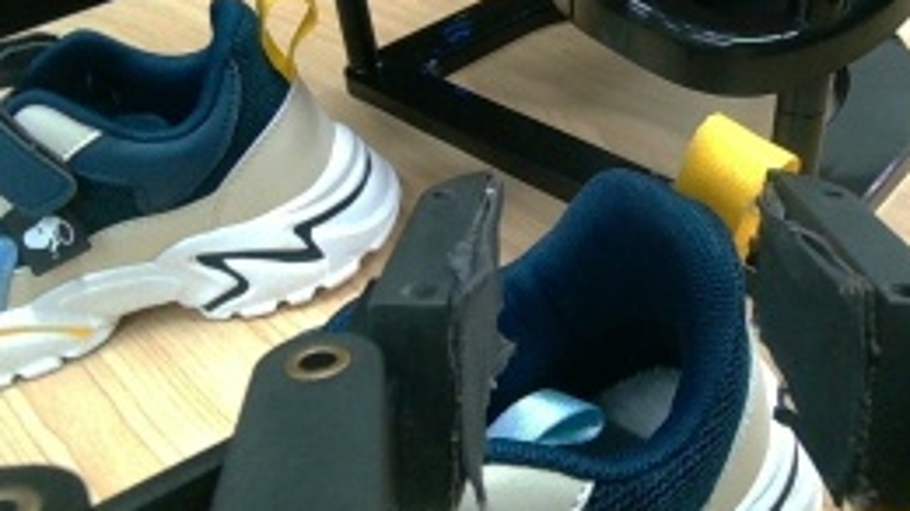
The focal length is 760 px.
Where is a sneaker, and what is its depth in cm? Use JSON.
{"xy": [141, 180], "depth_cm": 24.3}
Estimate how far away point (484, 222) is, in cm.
9.3
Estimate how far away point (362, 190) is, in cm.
29.3
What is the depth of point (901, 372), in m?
0.07
